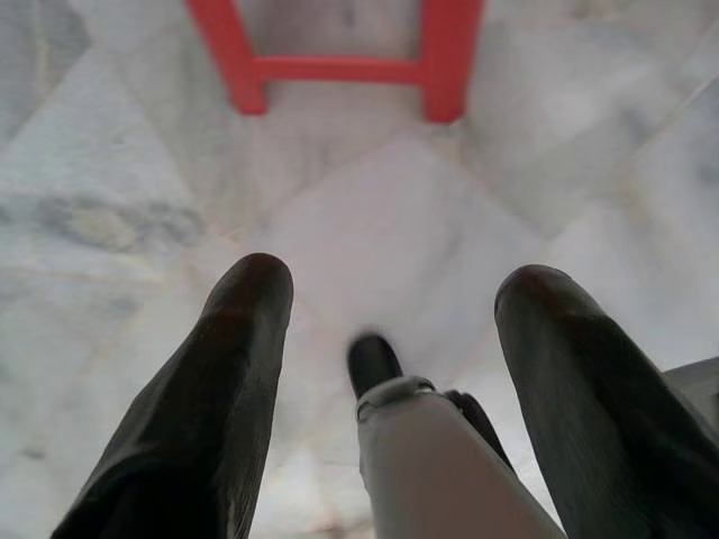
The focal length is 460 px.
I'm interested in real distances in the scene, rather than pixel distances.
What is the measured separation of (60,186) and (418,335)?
56.8cm

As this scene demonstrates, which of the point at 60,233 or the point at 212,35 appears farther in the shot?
the point at 60,233

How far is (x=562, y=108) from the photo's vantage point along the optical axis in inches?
25.50

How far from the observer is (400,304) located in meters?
0.64

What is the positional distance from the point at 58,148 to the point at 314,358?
19.27 inches

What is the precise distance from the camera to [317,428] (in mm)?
638

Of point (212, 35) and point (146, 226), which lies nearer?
point (212, 35)

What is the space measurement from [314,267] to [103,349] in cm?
32.7

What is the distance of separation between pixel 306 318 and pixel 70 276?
35.3 centimetres

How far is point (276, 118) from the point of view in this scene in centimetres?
65.6

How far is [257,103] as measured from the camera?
0.62 meters

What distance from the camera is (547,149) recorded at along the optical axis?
2.119 ft

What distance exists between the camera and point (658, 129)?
64.4 centimetres

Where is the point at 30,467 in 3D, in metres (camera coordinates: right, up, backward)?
(-0.480, -0.289, -0.655)

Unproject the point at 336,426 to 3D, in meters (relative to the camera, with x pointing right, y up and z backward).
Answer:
(-0.036, -0.221, -0.637)

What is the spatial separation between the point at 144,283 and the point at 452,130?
49.4 cm

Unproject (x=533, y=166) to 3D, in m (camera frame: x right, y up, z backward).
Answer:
(0.243, 0.145, -0.645)

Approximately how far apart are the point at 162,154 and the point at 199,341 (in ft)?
2.21

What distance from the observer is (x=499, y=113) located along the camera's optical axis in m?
0.65

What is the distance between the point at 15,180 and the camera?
67.2 cm
